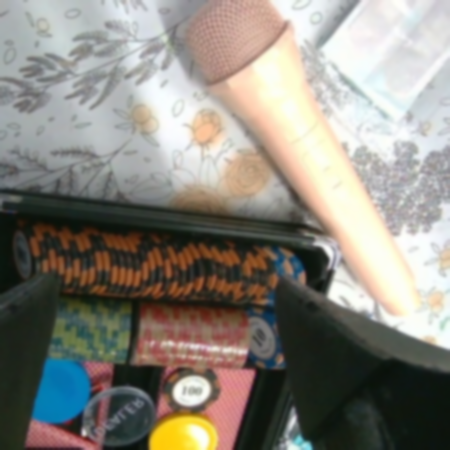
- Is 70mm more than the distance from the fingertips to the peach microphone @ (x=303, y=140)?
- no
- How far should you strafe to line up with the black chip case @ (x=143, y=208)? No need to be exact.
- left: 12mm
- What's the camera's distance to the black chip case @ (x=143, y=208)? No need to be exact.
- about 230mm
